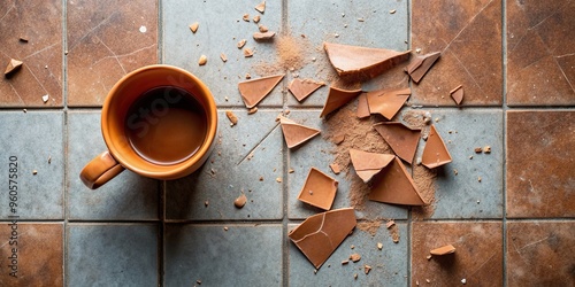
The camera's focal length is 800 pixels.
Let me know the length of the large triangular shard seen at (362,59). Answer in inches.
about 2.6 in
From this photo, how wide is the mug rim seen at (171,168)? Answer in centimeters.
about 8.6 cm
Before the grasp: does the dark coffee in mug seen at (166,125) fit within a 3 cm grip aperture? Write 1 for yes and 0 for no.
0
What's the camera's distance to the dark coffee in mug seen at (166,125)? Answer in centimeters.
about 63.1 cm
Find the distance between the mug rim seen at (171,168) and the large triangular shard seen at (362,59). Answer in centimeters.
about 18.4 cm
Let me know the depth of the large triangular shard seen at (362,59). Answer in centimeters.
about 66.9 cm
